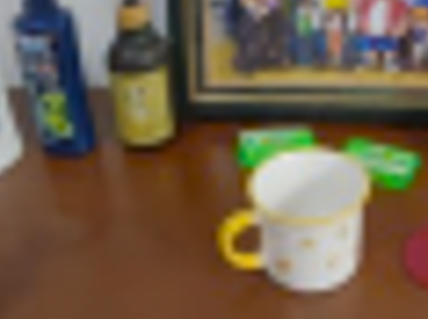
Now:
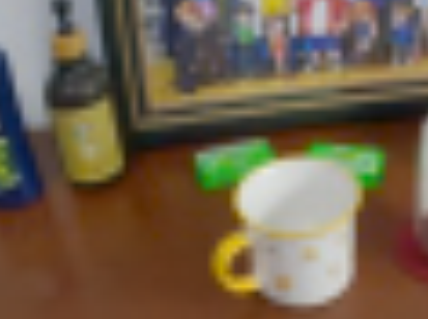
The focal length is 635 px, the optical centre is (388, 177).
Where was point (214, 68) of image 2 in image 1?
[272, 54]
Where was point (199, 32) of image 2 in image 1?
[261, 18]
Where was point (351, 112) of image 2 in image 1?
[400, 114]
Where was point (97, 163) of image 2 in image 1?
[147, 127]
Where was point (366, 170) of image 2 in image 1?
[397, 171]
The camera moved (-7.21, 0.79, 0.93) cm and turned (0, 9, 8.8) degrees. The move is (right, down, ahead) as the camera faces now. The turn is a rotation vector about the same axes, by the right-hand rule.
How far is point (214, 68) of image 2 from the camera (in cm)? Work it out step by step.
In image 1: (272, 54)
Lens distortion: too large to triangulate
Depth ≈ 66.9 cm
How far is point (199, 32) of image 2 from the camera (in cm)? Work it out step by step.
In image 1: (261, 18)
Lens distortion: too large to triangulate
Depth ≈ 64.6 cm
